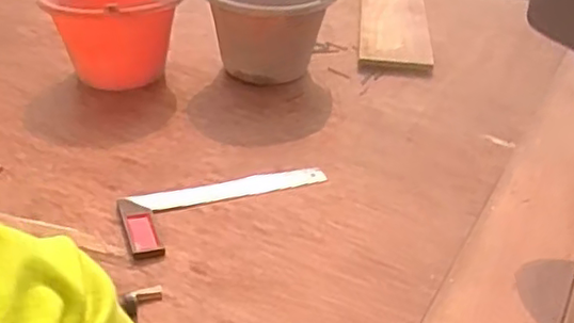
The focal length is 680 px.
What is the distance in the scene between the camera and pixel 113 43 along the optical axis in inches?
46.87

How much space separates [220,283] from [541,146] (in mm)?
628

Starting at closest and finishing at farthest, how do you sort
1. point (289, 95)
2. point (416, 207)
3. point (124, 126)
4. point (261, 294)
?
1. point (261, 294)
2. point (416, 207)
3. point (124, 126)
4. point (289, 95)

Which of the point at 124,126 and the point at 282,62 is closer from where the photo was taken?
the point at 124,126

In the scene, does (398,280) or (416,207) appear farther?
(416,207)

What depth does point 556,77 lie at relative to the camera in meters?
1.360

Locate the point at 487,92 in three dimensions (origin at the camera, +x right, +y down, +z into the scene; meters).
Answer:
(0.382, -0.131, 1.321)

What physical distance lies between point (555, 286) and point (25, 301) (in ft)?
2.437

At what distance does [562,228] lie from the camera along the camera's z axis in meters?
0.934

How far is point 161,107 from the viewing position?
46.96 inches

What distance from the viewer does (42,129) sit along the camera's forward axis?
1.135 meters

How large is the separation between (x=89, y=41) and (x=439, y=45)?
0.735m

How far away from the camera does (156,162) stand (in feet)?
3.403

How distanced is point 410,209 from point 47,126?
618mm

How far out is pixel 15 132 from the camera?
115.8 cm

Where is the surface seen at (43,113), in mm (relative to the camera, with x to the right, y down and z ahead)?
(-420, -82, 1168)

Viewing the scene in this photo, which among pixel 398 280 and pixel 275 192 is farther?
pixel 275 192

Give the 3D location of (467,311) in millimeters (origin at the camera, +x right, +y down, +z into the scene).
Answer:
(214, 179, 795)

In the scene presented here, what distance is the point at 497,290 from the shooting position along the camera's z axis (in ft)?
2.708

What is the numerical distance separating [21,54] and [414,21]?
0.849 m

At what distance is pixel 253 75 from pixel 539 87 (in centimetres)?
54.8

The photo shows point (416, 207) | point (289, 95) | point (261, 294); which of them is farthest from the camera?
point (289, 95)

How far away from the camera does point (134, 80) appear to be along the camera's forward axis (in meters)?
1.245
